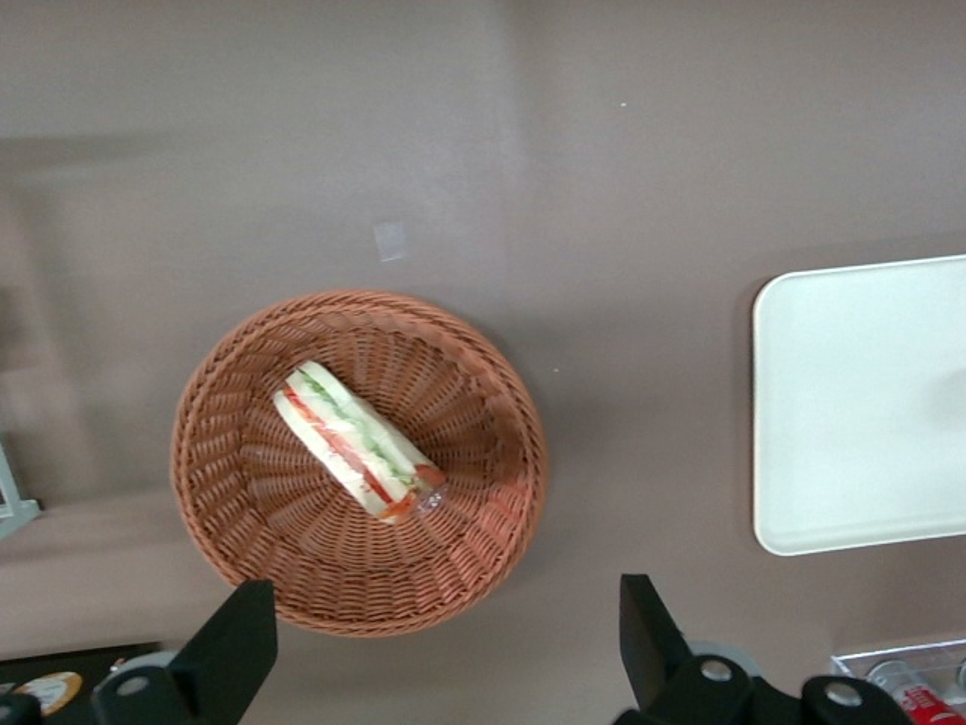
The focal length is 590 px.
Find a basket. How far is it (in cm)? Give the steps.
Pixel: (302, 583)
Opposite edges: (172, 463), (545, 463)
Span in the image = 545 - 172 = 373 px
Actual span ≈ 29.6 cm
Distance from the camera = focal length * actual span / span in the image = 590 * 29.6 / 373 = 46.8 cm
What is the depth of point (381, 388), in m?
0.494
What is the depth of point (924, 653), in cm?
59.4
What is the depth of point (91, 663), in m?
0.538
